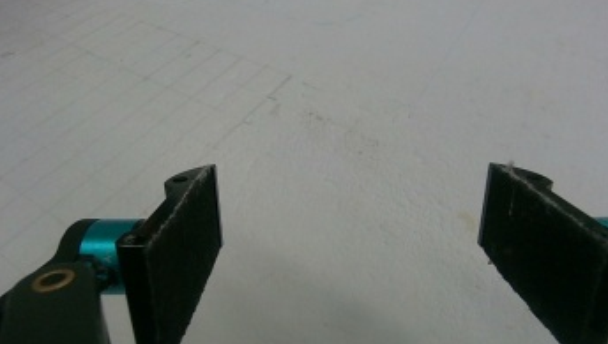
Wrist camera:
The z-distance from the camera to the point at x=209, y=291 is 150 mm.
Measured from the camera, the point at x=271, y=92 is 228 mm away.
Of the point at x=520, y=290 and the point at x=122, y=327, the one in front from the camera's view is the point at x=520, y=290.
The point at x=490, y=201 sits 97 mm from the camera.
Measured from the camera, the point at x=243, y=142 is 203 mm away.
The distance between the lens and the point at x=39, y=126 is 217 mm.
